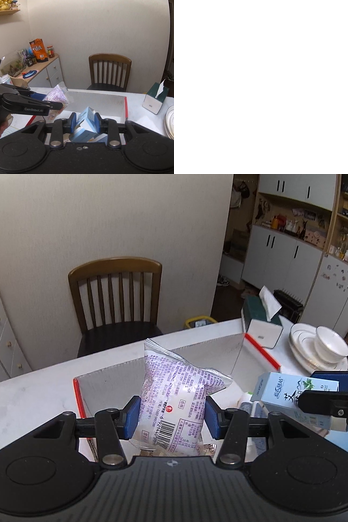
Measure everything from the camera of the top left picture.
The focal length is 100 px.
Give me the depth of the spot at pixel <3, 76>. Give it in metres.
0.542 metres.
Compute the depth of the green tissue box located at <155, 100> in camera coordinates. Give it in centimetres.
33.8 centimetres.
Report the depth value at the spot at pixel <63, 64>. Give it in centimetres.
118.0 centimetres.
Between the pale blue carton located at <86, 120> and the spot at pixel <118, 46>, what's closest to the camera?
The pale blue carton located at <86, 120>.
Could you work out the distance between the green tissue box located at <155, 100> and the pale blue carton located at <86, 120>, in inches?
14.0 inches.
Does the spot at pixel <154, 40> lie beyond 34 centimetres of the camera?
Yep.
